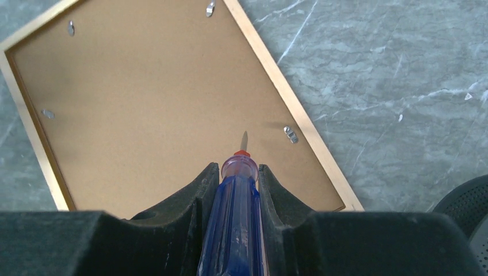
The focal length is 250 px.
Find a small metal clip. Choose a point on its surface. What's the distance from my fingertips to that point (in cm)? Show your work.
Where the fingertips would meet: pixel (238, 168), depth ≈ 14.9 cm
Small metal clip: pixel (290, 134), depth ≈ 28.9 cm
Forward = object depth − fingertip depth = 28.9 − 14.9 = 14.0 cm
Right of the fingertips ≈ 5.5 cm
Down from the fingertips ≈ -2.2 cm
Total distance = √(forward² + right² + down²) = √(14.0² + 5.5² + (-2.2)²) = 15.2 cm
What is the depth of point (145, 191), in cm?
31.3
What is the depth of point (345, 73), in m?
0.297
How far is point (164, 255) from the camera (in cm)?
5.4
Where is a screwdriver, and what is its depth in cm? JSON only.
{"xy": [236, 230], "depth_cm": 9.5}
